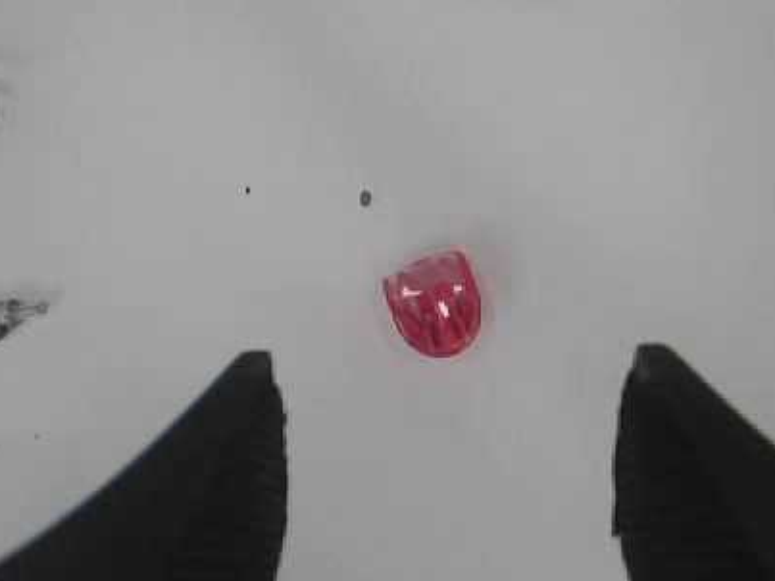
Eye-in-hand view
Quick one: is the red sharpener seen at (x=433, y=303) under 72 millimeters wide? Yes
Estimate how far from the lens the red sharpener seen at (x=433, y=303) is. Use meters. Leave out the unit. 0.381
